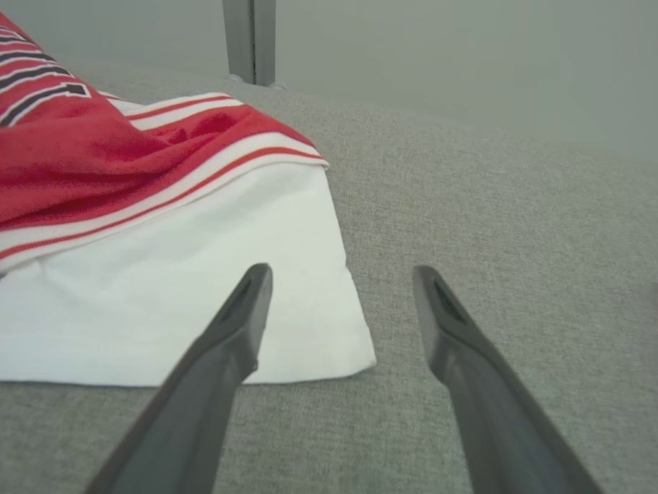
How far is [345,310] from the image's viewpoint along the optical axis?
0.483 feet

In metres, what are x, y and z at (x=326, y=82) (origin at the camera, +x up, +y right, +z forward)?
(0.259, -0.004, 0.556)

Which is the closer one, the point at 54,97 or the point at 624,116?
the point at 54,97

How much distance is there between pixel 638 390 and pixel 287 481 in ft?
0.48

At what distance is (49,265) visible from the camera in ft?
0.46

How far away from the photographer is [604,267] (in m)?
0.19

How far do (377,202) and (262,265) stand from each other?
0.358 feet

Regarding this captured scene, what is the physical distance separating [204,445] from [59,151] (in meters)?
0.14

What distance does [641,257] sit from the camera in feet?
0.66

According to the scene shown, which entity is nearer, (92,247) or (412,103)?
(92,247)

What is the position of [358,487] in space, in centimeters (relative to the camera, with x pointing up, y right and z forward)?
(-7.4, 0.9, 10.9)

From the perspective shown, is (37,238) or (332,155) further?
(332,155)

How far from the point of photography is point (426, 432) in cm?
12.2

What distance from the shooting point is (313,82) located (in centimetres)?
55.9

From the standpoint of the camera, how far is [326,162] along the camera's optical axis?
0.21 metres

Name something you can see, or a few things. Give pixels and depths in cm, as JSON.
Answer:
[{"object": "grey post", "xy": [248, 32], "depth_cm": 52.5}]

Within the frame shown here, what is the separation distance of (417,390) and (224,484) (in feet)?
0.23

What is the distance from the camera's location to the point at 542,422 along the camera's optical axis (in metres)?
0.06
